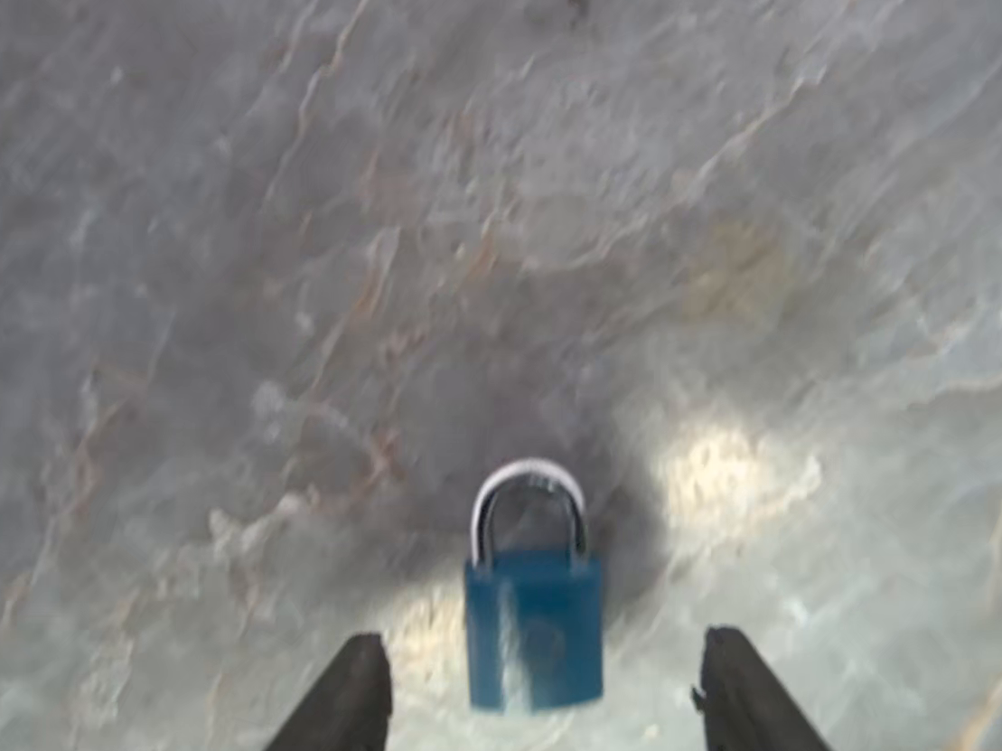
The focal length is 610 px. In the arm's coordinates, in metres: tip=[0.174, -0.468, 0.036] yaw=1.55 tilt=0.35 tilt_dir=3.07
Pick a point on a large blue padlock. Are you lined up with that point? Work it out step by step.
Large blue padlock: at (532, 595)
Where the gripper would land: (527, 629)
Gap right in the picture ≈ 0.001 m
Gap up in the picture ≈ 0.006 m
Picture right, in the arm's axes = (cos(yaw), sin(yaw)) = (cos(1.55), sin(1.55)) = (0.021, 1.000)
Picture up, in the arm's axes = (-sin(yaw), cos(yaw)) = (-1.000, 0.021)
Move = gap right × picture right + gap up × picture up = 0.001 × (0.021, 1.000) + 0.006 × (-1.000, 0.021) = (-0.006, 0.001) m
Target = tip + move = (0.174, -0.468) + (-0.006, 0.001) = (0.168, -0.467) m
Length of the move = √((-0.006)² + 0.001²) = 0.006 m
Lined up (within 0.02 m)? 0.006 < 0.02, so yes
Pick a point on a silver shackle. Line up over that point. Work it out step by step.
Silver shackle: at (538, 474)
Where the gripper would land: (527, 629)
Gap right in the picture ≈ 0.002 m
Gap up in the picture ≈ 0.023 m
Picture right, in the arm's axes = (cos(yaw), sin(yaw)) = (cos(1.55), sin(1.55)) = (0.021, 1.000)
Picture up, in the arm's axes = (-sin(yaw), cos(yaw)) = (-1.000, 0.021)
Move = gap right × picture right + gap up × picture up = 0.002 × (0.021, 1.000) + 0.023 × (-1.000, 0.021) = (-0.023, 0.002) m
Target = tip + move = (0.174, -0.468) + (-0.023, 0.002) = (0.151, -0.466) m
Length of the move = √((-0.023)² + 0.002²) = 0.023 m
Already lined up (within 0.02 m)? 0.023 ≥ 0.02, so no
